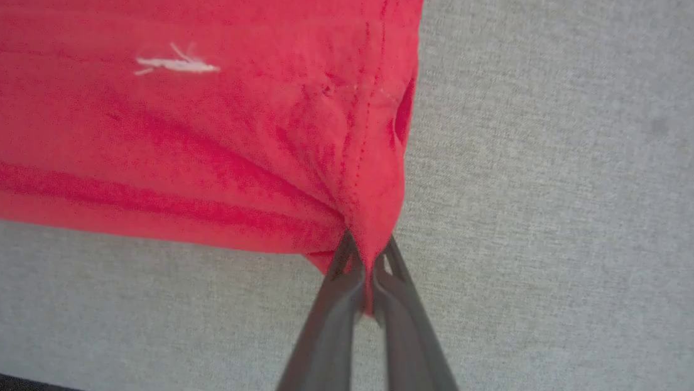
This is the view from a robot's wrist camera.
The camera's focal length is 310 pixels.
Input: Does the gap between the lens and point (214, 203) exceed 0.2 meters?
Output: no
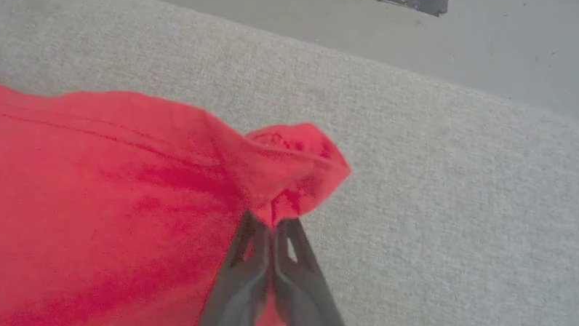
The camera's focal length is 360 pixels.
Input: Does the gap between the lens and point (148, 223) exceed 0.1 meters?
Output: yes
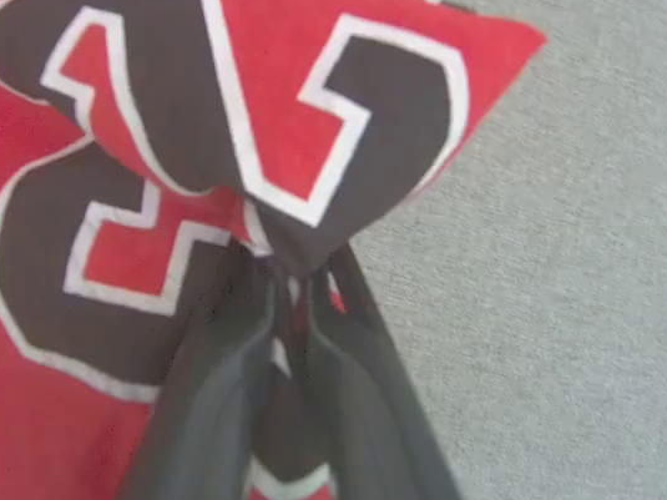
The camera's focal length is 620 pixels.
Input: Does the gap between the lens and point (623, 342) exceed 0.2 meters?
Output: yes
